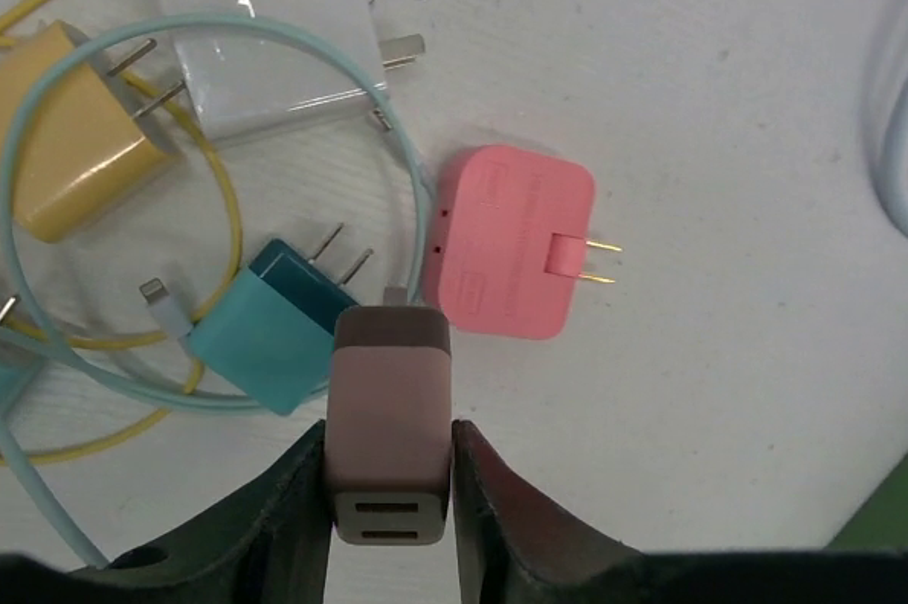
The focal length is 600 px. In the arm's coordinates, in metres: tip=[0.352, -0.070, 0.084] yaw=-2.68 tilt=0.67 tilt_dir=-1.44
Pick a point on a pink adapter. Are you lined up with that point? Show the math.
Pink adapter: pixel (505, 249)
Spot straight below the gripper: (396, 429)
Error right in the image ≈ 0.051 m
Error up in the image ≈ 0.040 m
Image right, in the arm's axes = (cos(yaw), sin(yaw)) = (cos(-2.68), sin(-2.68)) = (-0.895, -0.445)
Image up, in the arm's axes = (-sin(yaw), cos(yaw)) = (0.445, -0.895)
Move = error right × image right + error up × image up = 0.051 × (-0.895, -0.445) + 0.040 × (0.445, -0.895) = (-0.028, -0.058) m
Target = tip + move = (0.352, -0.070) + (-0.028, -0.058) = (0.324, -0.128) m
Distance to move = √((-0.028)² + (-0.058)²) = 0.064 m
Lined up (within 0.02 m)? 0.064 ≥ 0.02, so no
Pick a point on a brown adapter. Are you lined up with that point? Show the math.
Brown adapter: pixel (95, 144)
Spot straight below the gripper: (396, 429)
Error right in the image ≈ -0.071 m
Error up in the image ≈ 0.070 m
Image right, in the arm's axes = (cos(yaw), sin(yaw)) = (cos(-2.68), sin(-2.68)) = (-0.895, -0.445)
Image up, in the arm's axes = (-sin(yaw), cos(yaw)) = (0.445, -0.895)
Move = error right × image right + error up × image up = -0.071 × (-0.895, -0.445) + 0.070 × (0.445, -0.895) = (0.095, -0.031) m
Target = tip + move = (0.352, -0.070) + (0.095, -0.031) = (0.447, -0.101) m
Distance to move = √(0.095² + (-0.031)²) = 0.100 m
Lined up (within 0.02 m)? 0.100 ≥ 0.02, so no
